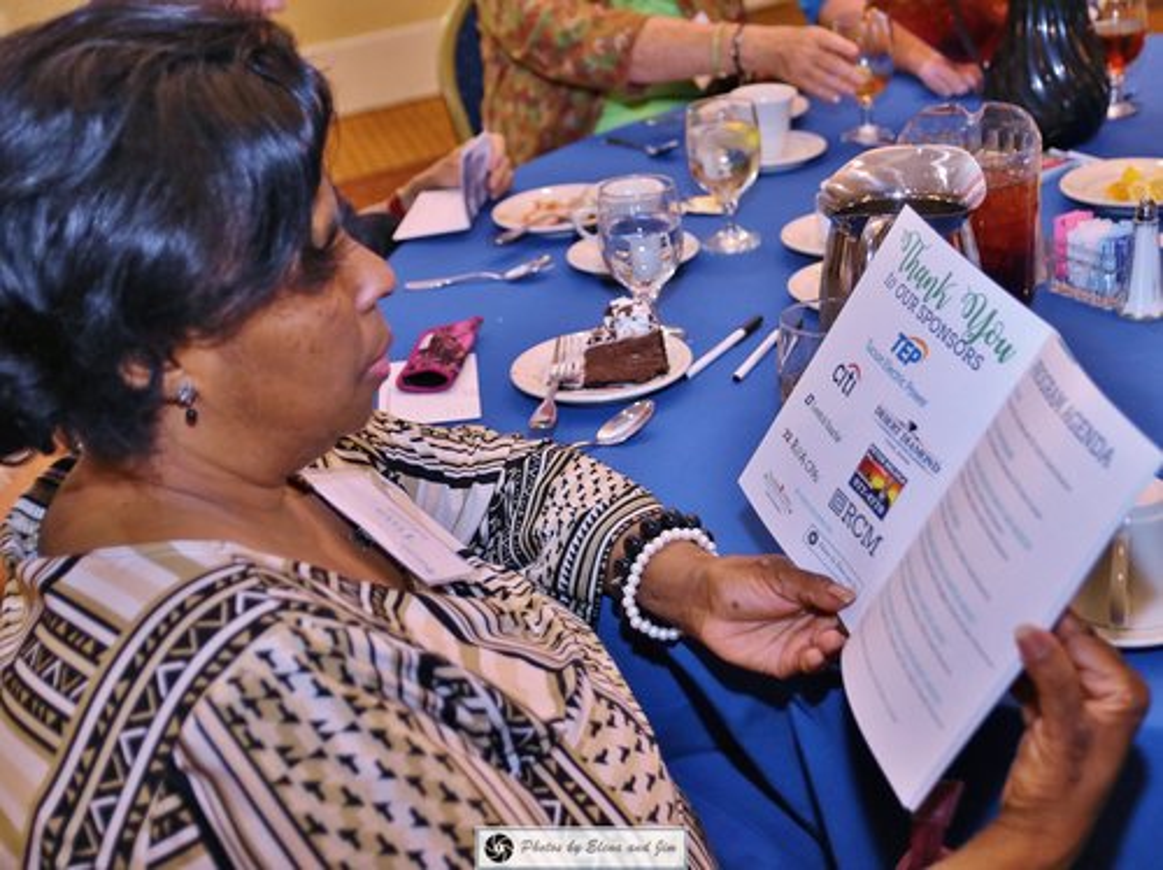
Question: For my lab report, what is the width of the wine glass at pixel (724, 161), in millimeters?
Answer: 76mm or so.

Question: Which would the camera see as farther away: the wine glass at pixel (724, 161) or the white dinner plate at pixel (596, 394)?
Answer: The wine glass is farther.

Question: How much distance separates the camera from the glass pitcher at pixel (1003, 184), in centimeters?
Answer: 196.8cm, roughly.

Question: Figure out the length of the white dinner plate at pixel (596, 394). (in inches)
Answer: Somewhere around 7.1in.

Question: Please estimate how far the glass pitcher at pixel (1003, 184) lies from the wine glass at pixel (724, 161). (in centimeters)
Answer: Just about 42.3cm.

